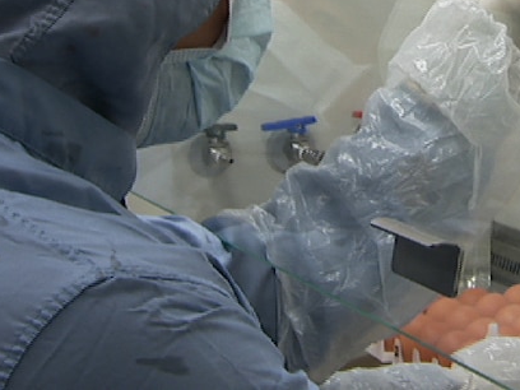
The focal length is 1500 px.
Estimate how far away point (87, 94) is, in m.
0.82
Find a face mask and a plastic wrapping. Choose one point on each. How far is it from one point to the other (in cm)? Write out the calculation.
Face mask: pixel (212, 68), depth ≈ 97.8 cm
Plastic wrapping: pixel (398, 180), depth ≈ 101.5 cm
Gap across the image ≈ 14.1 cm
Depth gap = 101.5 - 97.8 = 3.7 cm
Total distance = sqrt(gap across the image^2 + depth gap^2) = sqrt(14.1^2 + 3.7^2) = 14.6 cm
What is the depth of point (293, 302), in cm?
104.5
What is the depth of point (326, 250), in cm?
102.9
